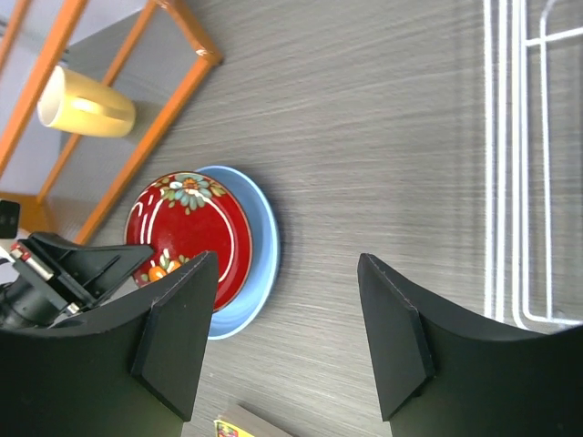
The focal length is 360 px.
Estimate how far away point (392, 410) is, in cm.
10.1
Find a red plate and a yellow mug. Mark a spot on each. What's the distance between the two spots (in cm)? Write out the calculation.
Red plate: pixel (187, 216), depth: about 39.6 cm
Yellow mug: pixel (76, 104), depth: about 43.3 cm
Gap across the image: about 20.2 cm
Depth gap = 43.3 - 39.6 = 3.7 cm
Total distance = sqrt(gap across the image^2 + depth gap^2) = sqrt(20.2^2 + 3.7^2) = 20.5 cm
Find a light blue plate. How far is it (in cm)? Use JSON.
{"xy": [240, 313], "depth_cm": 38.7}
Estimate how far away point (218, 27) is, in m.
0.460
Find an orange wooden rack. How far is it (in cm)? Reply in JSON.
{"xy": [35, 218], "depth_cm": 66.9}
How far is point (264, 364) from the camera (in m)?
0.387
